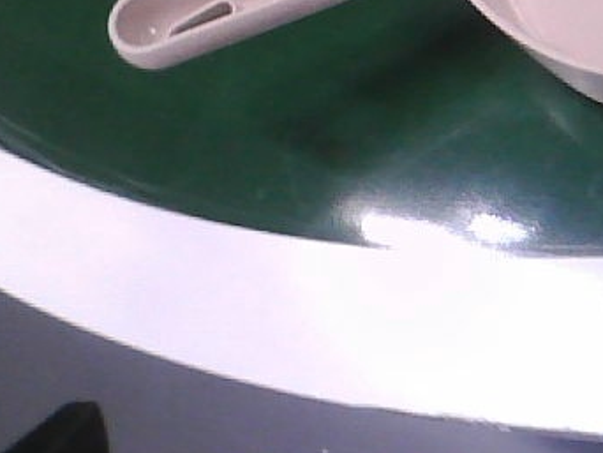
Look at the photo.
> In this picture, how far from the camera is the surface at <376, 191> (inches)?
Roughly 14.4 inches.
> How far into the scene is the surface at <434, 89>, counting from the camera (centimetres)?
Close to 36.4 centimetres.
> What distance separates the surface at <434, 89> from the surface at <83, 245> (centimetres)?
roughly 16.3 centimetres
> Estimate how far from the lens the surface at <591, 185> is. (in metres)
0.322 metres or so.
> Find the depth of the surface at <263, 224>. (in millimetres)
I'd say 385 millimetres.
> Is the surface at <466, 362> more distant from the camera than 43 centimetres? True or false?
False.
